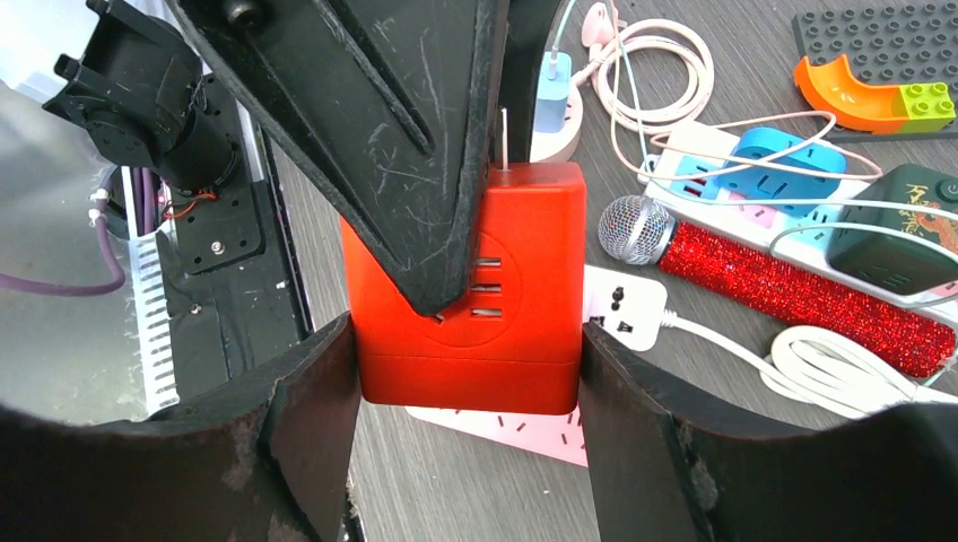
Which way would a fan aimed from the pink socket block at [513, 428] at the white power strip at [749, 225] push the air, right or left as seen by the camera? right
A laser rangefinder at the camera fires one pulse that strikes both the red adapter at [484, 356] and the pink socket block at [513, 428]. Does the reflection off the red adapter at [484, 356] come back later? no
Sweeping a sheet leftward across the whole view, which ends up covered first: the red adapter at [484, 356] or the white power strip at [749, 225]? the white power strip
